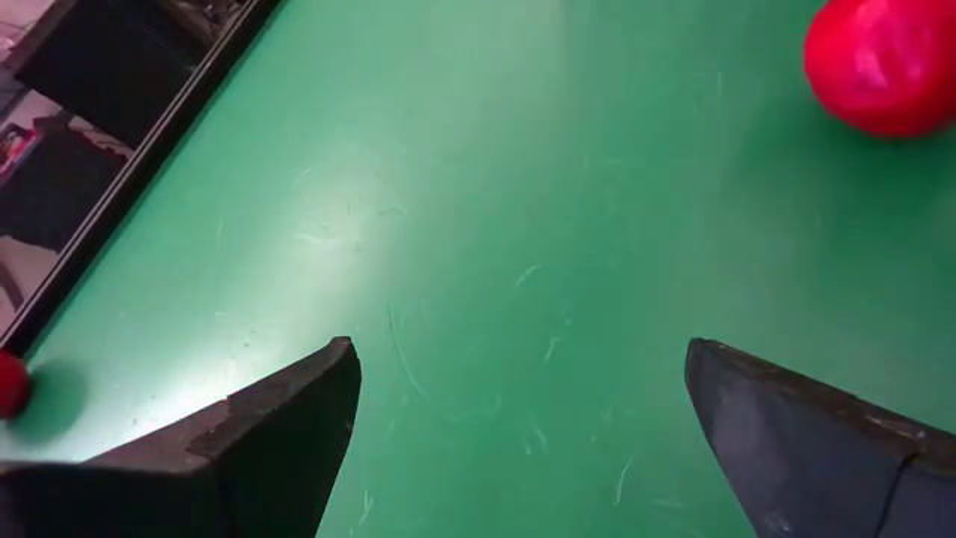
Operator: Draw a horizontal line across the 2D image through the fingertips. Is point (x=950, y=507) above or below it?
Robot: In the 2D image, point (x=950, y=507) is below the fingertips.
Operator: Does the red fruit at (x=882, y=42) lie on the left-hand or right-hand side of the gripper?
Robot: It's right for the red fruit at (x=882, y=42).
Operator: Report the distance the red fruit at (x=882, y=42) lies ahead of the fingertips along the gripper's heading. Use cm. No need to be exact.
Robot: Still 8 centimetres.
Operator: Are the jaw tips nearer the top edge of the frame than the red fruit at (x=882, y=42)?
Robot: No.
